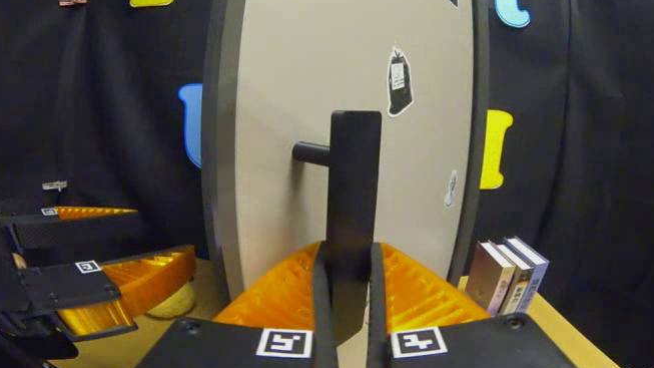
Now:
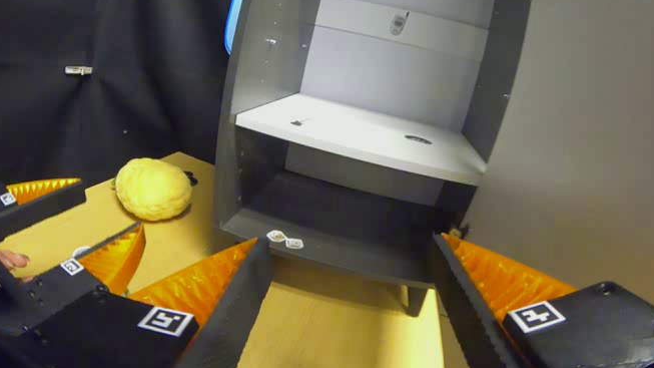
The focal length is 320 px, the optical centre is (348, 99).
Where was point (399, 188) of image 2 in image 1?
hidden
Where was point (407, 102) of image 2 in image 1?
hidden
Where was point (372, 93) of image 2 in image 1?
hidden
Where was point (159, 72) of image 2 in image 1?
[132, 183]
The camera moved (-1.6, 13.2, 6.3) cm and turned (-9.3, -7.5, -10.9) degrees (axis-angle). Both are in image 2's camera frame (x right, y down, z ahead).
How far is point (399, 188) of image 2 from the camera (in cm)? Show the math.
Match in image 1: hidden, so can't triangulate
Estimated depth ≈ 66.8 cm
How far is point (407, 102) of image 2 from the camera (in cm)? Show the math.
Match in image 1: hidden, so can't triangulate
Estimated depth ≈ 63.6 cm
